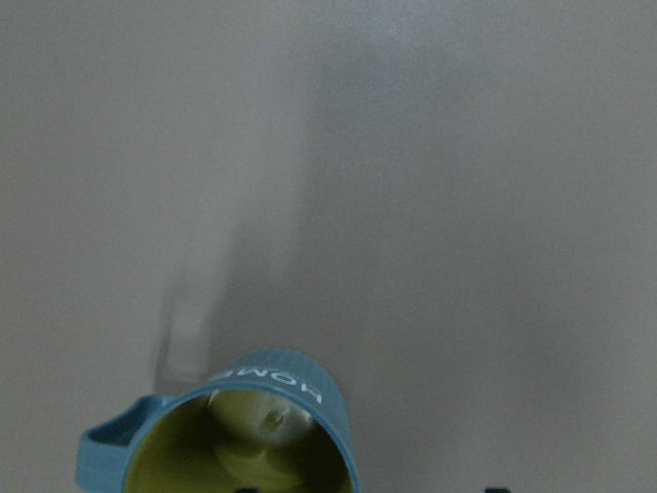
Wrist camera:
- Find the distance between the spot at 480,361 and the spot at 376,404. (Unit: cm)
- about 6.2 cm
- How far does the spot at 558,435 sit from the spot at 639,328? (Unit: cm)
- about 7.3 cm
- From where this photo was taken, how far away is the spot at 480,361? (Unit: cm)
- about 25.9 cm
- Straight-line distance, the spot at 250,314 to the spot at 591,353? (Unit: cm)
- about 18.7 cm
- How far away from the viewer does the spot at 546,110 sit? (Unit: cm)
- about 26.6 cm
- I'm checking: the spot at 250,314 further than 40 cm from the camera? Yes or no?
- no
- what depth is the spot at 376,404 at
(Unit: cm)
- about 25.8 cm
